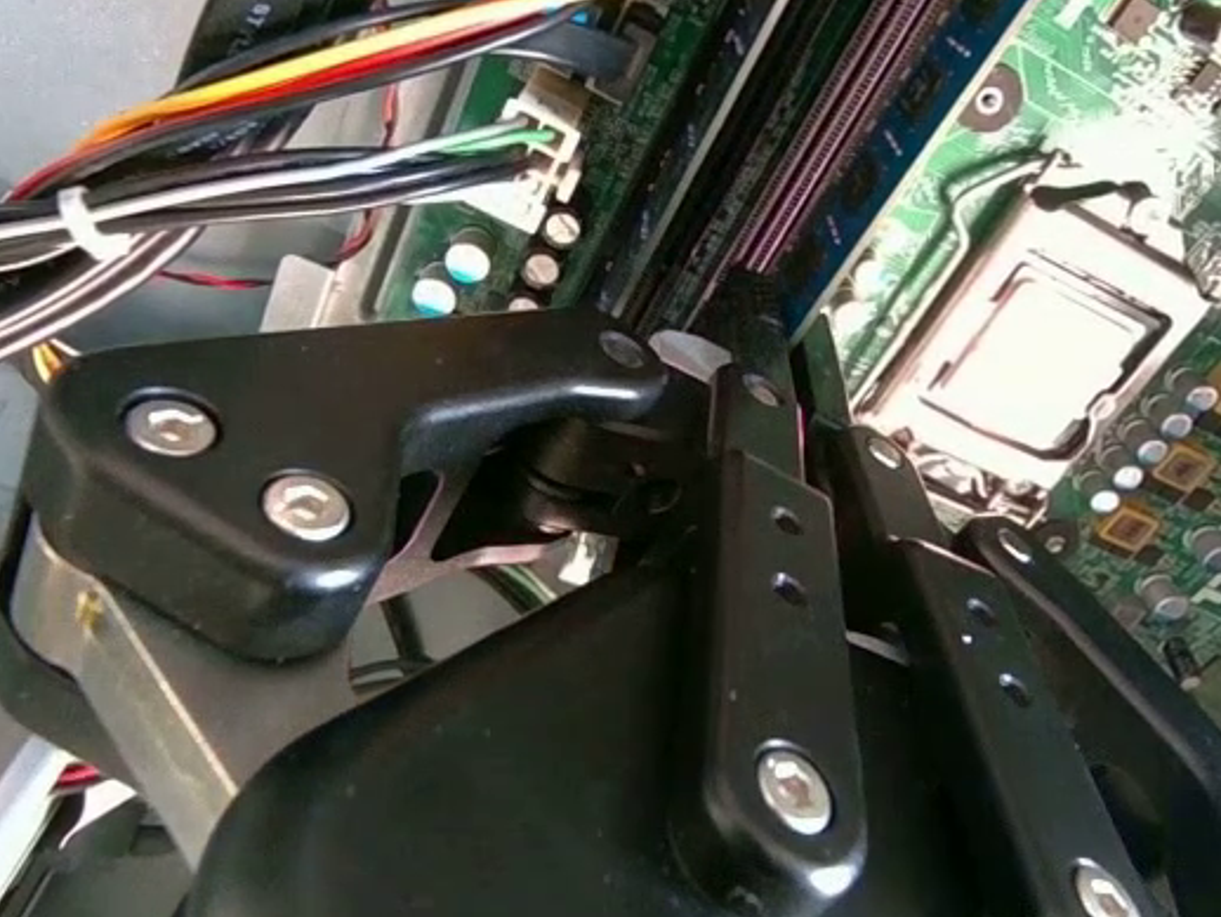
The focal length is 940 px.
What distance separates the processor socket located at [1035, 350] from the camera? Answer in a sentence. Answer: From where the picture was taken, the processor socket located at [1035, 350] is about 7.1 inches away.
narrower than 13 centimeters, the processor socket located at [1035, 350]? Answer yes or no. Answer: Yes.
